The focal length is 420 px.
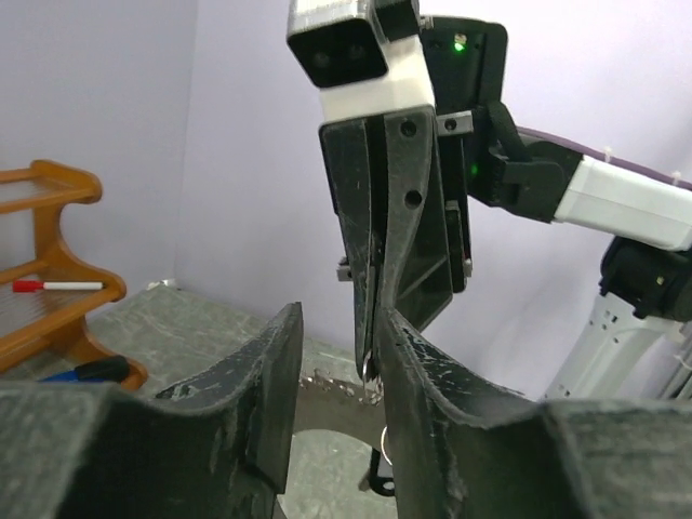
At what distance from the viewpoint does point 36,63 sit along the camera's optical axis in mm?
538

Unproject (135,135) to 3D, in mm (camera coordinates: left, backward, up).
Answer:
(367, -736, 222)

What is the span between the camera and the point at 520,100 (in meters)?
0.682

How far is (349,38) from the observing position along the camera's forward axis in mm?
198

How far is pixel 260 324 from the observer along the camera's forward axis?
0.886 m

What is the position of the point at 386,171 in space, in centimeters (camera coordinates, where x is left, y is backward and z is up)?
(-2.1, -21.0, 4.5)

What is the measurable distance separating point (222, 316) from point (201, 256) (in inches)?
6.26

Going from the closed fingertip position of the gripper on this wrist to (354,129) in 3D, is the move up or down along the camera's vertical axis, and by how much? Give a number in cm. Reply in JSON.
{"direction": "up", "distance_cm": 8.5}

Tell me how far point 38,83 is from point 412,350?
0.661 metres

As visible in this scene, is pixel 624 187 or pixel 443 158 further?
pixel 624 187

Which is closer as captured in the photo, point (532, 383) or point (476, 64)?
point (476, 64)

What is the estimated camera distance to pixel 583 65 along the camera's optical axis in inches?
25.35

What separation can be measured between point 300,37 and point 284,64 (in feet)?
2.060

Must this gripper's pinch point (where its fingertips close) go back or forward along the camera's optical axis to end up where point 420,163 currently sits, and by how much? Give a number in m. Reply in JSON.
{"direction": "forward", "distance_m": 0.048}

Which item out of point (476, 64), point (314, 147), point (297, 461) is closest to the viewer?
point (476, 64)

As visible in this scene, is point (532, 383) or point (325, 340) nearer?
point (532, 383)

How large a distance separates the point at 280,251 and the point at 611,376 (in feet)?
2.034

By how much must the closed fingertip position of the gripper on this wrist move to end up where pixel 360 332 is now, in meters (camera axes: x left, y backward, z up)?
(-0.005, -0.033, -0.011)

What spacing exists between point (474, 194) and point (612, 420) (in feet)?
0.954

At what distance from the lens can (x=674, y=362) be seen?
748 mm

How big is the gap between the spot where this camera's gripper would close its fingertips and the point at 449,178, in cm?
11.2

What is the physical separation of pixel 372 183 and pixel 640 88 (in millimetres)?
648

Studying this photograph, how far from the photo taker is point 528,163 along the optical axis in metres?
0.286

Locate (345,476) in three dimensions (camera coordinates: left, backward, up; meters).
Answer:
(-0.001, -0.581, -0.295)

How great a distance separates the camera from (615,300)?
460 millimetres

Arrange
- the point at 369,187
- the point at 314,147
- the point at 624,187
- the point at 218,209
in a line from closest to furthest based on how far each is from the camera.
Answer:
the point at 369,187 → the point at 624,187 → the point at 314,147 → the point at 218,209

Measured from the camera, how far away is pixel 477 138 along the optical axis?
288 mm
